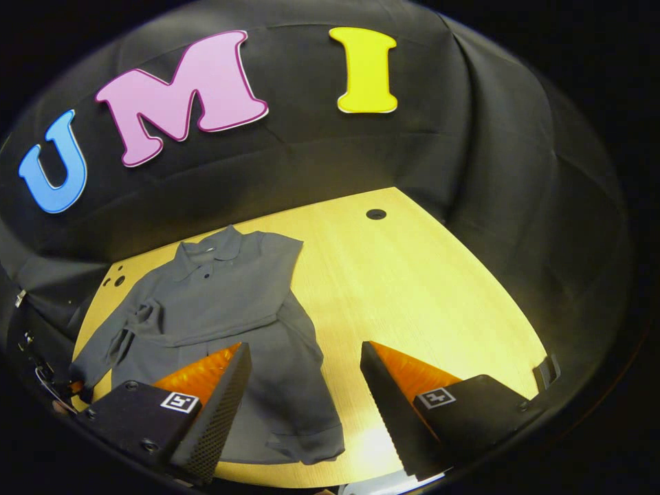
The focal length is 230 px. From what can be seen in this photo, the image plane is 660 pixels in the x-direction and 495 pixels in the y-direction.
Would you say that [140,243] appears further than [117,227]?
Yes

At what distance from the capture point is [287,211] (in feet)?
2.11

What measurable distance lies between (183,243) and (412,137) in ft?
2.52

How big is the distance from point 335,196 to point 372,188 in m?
0.12

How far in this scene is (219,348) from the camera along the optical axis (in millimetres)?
291

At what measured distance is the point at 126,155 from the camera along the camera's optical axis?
28.8 cm

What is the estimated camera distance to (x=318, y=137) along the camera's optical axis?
468 mm

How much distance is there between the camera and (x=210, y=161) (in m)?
0.42

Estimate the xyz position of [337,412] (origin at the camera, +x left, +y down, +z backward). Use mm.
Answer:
(-21, 243, -213)

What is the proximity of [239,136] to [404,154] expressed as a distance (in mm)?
460

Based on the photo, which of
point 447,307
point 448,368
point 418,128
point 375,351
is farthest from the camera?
point 418,128

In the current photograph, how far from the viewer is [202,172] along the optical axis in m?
0.43

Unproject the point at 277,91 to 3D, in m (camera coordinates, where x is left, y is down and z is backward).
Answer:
(0.092, -0.366, -0.336)

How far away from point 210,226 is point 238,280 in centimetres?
27.9

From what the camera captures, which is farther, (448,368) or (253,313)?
(253,313)

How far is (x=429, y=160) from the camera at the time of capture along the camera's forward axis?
2.000 feet

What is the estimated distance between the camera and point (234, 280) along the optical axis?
0.43m

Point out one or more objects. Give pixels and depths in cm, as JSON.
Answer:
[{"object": "yellow wooden table", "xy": [427, 289], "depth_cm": 36.3}]
